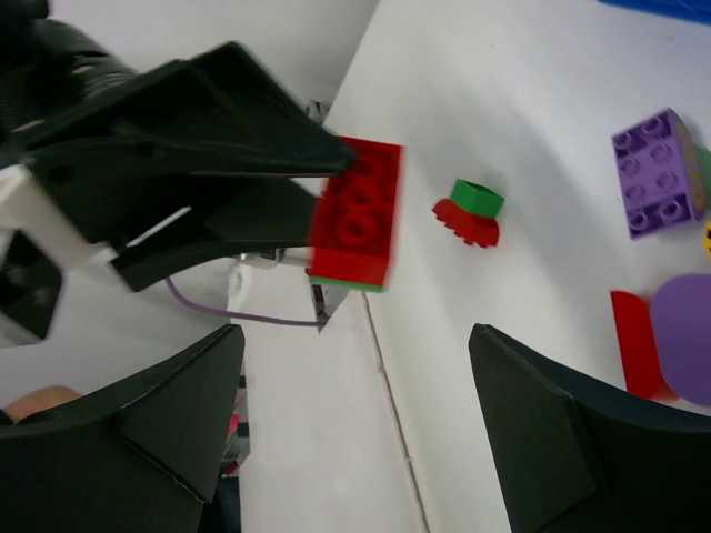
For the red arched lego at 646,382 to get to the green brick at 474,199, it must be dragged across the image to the left.
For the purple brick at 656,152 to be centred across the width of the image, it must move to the left.
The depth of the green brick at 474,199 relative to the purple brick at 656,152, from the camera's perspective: farther.
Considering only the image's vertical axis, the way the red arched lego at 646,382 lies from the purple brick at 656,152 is down.
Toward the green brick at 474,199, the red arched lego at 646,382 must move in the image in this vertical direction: up.
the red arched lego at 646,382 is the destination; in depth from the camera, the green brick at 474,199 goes closer
